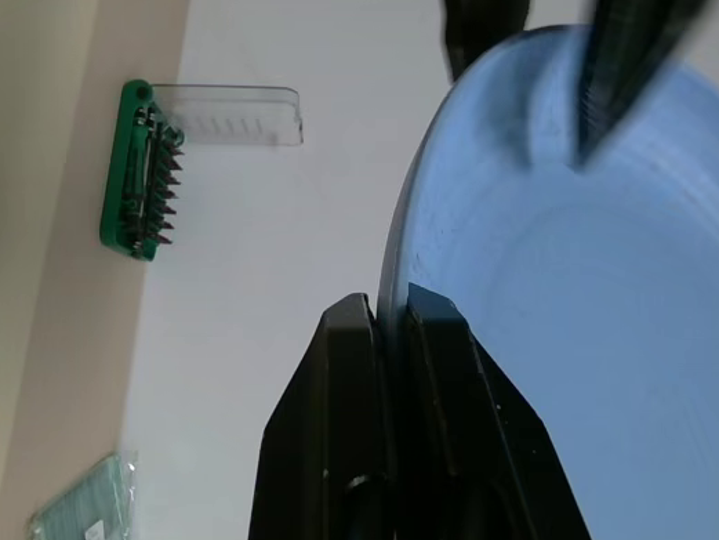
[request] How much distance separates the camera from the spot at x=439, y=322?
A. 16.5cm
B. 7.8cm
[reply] B.
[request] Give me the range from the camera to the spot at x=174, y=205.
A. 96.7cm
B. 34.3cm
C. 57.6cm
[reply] C.
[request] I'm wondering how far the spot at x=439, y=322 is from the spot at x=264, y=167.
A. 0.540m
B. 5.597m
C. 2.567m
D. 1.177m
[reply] A.
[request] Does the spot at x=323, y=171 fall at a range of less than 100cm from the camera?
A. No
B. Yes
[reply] B.
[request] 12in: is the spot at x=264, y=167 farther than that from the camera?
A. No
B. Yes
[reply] B.
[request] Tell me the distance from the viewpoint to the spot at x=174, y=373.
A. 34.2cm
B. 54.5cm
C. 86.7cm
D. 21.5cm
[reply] B.
